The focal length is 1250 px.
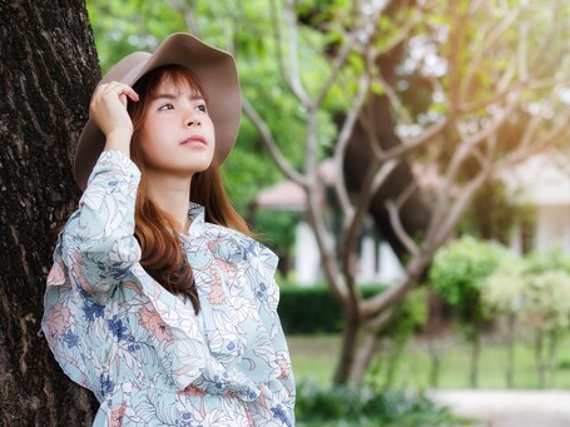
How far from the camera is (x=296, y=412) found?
976 centimetres

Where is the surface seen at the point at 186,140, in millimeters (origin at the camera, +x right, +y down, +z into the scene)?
(-223, -164, 2816)

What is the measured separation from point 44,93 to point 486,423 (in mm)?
7260

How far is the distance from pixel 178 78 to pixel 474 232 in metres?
19.9

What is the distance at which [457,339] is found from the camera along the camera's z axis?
21311 millimetres

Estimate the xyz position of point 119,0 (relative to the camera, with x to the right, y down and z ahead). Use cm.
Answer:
(-195, -251, 1474)

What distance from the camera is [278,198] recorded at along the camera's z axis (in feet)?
97.0

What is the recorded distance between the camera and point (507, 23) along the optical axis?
9.74m

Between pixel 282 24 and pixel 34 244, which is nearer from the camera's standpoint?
pixel 34 244

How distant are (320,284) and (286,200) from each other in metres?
4.41

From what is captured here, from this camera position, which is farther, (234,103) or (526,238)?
(526,238)

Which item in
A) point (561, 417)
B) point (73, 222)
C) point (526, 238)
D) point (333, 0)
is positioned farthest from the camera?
point (526, 238)

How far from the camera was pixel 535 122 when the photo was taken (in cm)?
1144

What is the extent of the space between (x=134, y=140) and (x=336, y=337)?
21.2 m

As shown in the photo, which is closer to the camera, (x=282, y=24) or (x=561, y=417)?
(x=561, y=417)

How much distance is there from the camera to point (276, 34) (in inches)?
386

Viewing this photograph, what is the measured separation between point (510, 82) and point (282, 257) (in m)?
25.6

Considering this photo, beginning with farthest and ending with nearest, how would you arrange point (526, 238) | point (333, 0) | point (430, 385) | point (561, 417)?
point (526, 238) → point (333, 0) → point (430, 385) → point (561, 417)

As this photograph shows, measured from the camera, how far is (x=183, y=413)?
2.62m

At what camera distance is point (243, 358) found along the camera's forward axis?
2779mm

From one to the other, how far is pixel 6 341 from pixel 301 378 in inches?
318

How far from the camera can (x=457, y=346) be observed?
2026 centimetres

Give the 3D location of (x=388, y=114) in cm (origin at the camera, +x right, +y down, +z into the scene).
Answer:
(151, -143, 1812)
